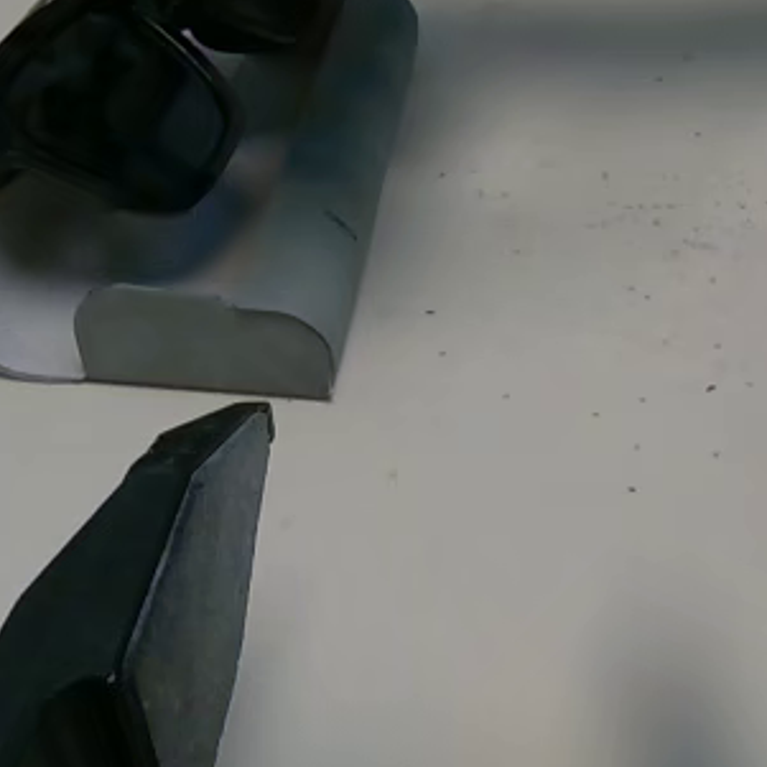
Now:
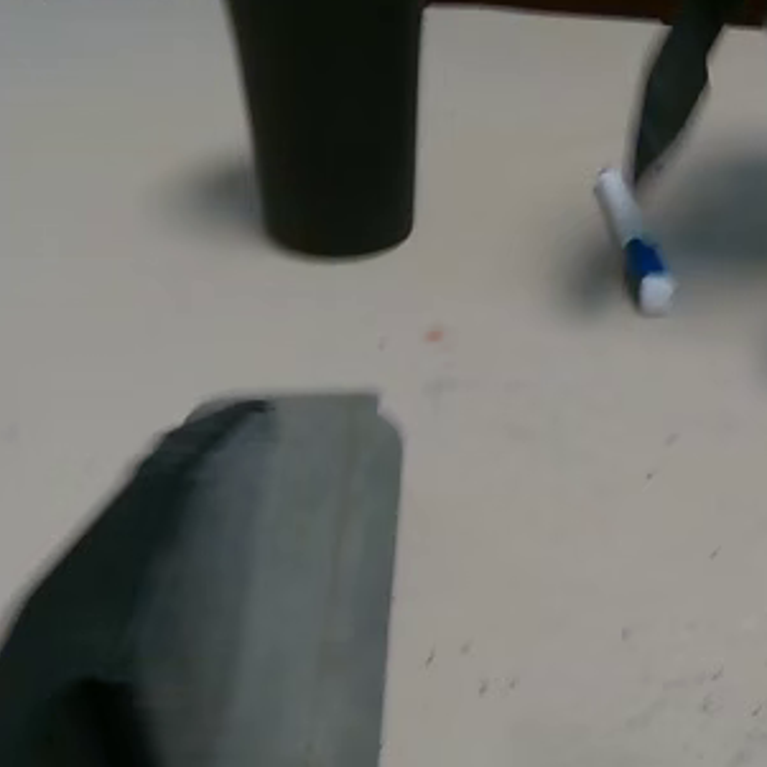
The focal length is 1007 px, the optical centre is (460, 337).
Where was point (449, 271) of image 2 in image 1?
out of view
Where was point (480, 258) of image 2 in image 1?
out of view
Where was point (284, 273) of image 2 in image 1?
out of view
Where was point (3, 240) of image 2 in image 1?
out of view
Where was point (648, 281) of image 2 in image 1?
out of view
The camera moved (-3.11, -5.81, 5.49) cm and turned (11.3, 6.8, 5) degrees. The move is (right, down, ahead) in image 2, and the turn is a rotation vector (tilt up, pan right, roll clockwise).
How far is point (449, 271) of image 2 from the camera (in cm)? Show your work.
Same point in image 1: out of view, so can't triangulate
Depth by eye ≈ 37.2 cm
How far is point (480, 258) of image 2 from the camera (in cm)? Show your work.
Same point in image 1: out of view, so can't triangulate
Depth by eye ≈ 38.0 cm
